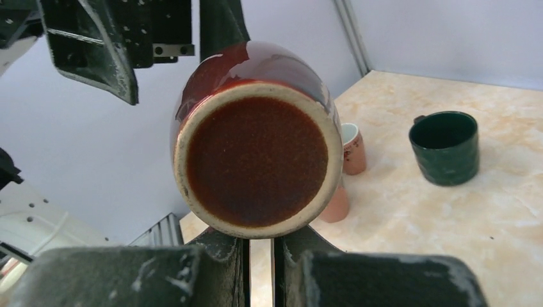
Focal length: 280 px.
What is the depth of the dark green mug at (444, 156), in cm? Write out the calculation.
Real size ~ 11.4 cm
Edges: (442, 112), (446, 185)
Size in the image = sqrt((446 - 442)**2 + (185 - 112)**2) = 73 px
Distance = focal length * real size / size in the image = 280 * 11.4 / 73 = 43.7 cm
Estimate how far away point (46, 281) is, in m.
0.032
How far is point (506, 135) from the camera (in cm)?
44.3
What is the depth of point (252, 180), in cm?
7.6
